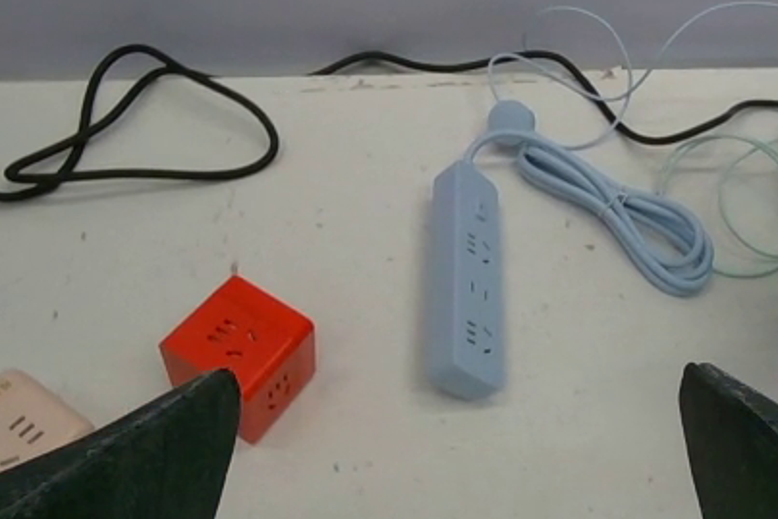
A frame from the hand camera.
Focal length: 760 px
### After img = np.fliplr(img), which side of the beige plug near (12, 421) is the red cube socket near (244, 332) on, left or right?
left

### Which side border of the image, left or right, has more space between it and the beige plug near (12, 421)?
right

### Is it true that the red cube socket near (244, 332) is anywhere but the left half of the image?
no

